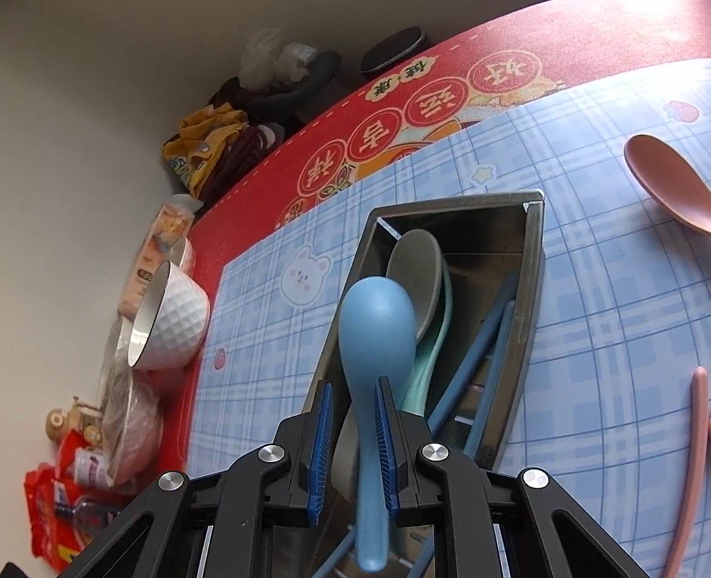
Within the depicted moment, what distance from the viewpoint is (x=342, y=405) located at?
0.158 metres

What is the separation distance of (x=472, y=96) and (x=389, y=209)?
6.22 inches

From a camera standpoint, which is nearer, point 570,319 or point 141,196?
point 570,319

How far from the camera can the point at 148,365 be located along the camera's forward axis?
32.6 cm

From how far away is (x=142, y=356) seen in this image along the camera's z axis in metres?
0.310

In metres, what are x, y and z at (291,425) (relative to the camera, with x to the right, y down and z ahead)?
(-0.019, 0.041, 0.091)

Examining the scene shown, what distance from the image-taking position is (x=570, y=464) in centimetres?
9.6

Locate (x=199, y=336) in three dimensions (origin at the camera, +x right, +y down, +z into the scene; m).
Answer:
(-0.188, 0.055, 0.360)

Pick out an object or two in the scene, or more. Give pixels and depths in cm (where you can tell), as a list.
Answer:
- tabletop (566, 33)
- blue spoon (375, 333): 14.1 cm
- metal tray (532, 281): 10.5 cm
- blue check mat (593, 333): 11.3 cm

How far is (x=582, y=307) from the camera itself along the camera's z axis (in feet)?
0.397

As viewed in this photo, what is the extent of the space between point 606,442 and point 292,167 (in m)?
0.422

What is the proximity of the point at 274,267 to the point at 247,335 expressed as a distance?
71 millimetres

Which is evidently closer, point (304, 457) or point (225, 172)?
point (304, 457)

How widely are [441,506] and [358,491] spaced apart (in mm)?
94

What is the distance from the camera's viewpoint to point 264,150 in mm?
686

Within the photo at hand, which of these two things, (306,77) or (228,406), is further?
(306,77)

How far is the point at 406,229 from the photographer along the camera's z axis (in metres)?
0.172

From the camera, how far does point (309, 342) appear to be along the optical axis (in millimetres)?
232
